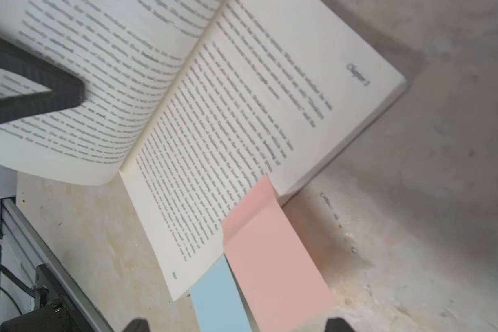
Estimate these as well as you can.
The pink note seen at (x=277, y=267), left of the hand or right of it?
right
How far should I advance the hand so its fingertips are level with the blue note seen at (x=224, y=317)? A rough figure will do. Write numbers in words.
sixty-three millimetres
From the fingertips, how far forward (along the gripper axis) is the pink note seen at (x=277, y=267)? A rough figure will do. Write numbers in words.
fifty millimetres
